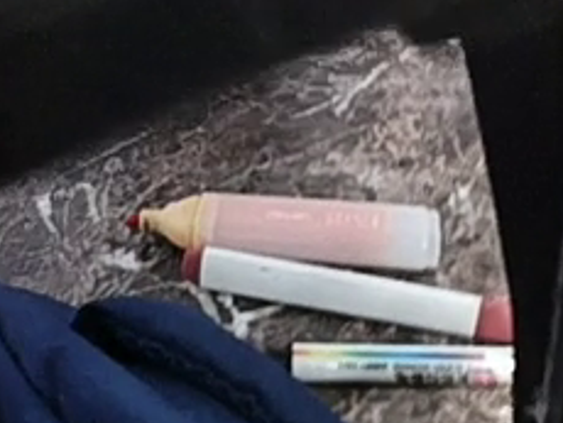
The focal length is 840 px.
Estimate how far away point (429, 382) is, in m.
0.238
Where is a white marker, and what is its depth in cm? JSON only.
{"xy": [339, 292], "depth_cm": 25.5}
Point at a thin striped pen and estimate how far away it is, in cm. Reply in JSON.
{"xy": [402, 365], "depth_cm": 23.6}
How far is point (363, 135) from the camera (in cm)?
32.3
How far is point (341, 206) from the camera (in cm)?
27.2
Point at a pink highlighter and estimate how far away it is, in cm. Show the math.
Pixel: (292, 233)
Edges: (135, 217), (438, 240)
Span in the image = sqrt((438 - 135)**2 + (240 - 217)**2) = 304 px
True span ~ 10.0 cm
Distance = focal length * true span / span in the image = 840 * 10.0 / 304 = 27.6 cm
